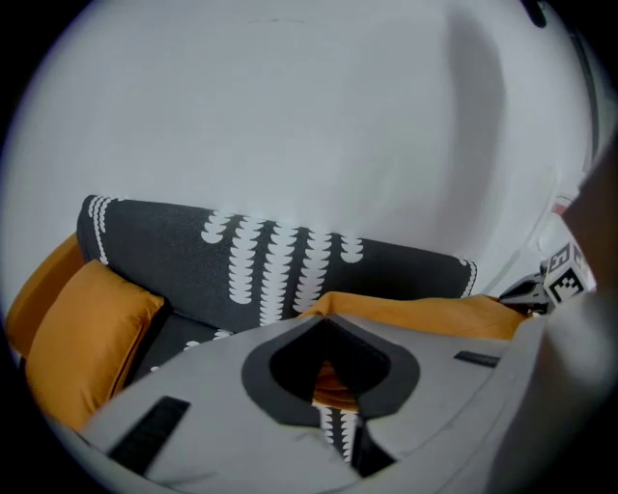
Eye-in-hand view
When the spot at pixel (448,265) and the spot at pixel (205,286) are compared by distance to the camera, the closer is the spot at pixel (205,286).
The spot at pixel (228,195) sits twenty-three centimetres from the camera.
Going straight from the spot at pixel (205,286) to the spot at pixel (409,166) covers forty-four centimetres.
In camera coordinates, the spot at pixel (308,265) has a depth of twenty-five centimetres.
